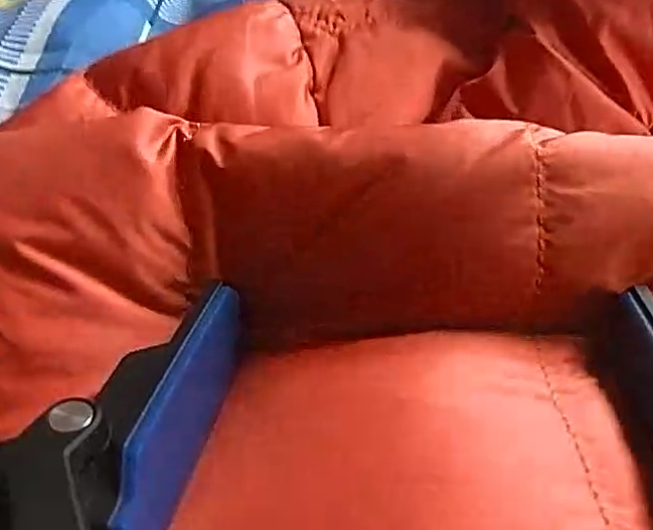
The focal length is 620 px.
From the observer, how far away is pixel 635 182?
4.26 inches

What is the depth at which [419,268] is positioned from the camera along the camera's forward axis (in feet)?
0.376

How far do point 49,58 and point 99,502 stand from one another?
0.560ft

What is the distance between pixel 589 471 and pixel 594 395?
18 millimetres

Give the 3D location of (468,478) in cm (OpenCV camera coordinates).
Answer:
(1.8, 3.0, 8.0)

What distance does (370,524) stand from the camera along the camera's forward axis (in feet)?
0.250

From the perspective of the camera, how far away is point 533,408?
9.2 cm

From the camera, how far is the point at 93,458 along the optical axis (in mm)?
78

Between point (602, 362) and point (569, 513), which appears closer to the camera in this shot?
point (569, 513)

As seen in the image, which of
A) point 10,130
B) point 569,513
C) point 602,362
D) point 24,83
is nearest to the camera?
point 569,513

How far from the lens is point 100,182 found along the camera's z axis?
0.407 ft

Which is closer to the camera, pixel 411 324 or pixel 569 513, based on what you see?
pixel 569 513

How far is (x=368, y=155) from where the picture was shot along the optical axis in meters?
0.116

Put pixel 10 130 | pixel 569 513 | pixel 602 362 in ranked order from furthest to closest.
pixel 10 130 > pixel 602 362 > pixel 569 513

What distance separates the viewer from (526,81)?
0.513 ft

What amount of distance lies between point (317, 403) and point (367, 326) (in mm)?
24

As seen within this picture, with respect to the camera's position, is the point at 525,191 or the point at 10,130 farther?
the point at 10,130

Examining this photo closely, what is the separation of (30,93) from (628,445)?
19.3 centimetres

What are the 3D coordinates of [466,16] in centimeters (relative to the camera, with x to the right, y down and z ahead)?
(4.2, -7.5, 17.5)

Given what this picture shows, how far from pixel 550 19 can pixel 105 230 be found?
130mm

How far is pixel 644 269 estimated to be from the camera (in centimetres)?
10.8

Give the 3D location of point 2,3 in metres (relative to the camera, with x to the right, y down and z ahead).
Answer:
(-0.137, -0.098, 0.214)

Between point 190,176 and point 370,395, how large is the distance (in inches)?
2.27
